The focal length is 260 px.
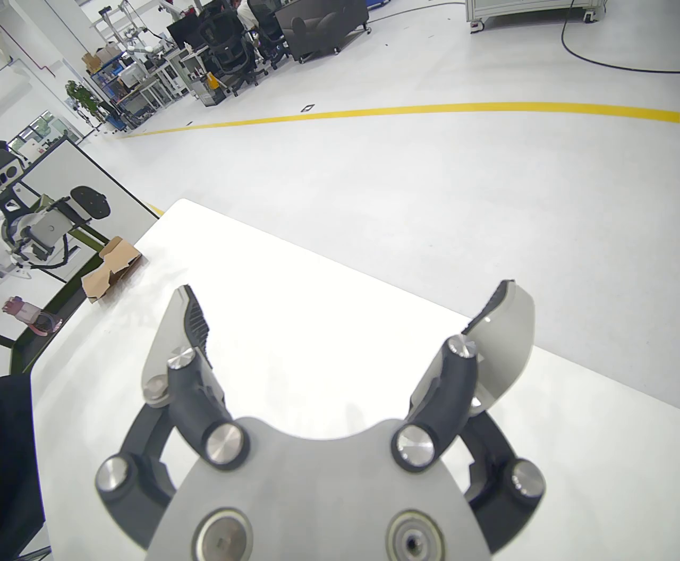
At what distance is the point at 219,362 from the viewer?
0.355 metres

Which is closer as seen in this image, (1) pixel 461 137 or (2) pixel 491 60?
(1) pixel 461 137

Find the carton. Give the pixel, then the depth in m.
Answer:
(109, 268), 0.571 m

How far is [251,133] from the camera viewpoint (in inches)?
96.17

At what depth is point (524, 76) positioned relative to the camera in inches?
58.12

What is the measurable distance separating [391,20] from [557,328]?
410.8cm

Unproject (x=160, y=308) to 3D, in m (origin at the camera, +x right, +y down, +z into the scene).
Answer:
(-0.333, 0.083, 0.471)

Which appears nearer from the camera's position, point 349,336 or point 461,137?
point 349,336

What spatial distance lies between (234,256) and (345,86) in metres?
2.512

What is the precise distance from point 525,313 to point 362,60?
10.872 feet

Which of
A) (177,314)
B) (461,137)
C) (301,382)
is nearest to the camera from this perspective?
(177,314)

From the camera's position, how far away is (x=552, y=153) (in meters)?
1.073

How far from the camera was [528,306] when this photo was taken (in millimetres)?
80

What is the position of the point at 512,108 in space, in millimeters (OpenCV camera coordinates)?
(993, -874, 1339)

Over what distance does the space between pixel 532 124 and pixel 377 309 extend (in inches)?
60.27

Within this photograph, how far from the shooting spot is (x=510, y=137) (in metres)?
1.222

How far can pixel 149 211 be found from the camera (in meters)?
1.457

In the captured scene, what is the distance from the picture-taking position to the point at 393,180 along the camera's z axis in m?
1.364
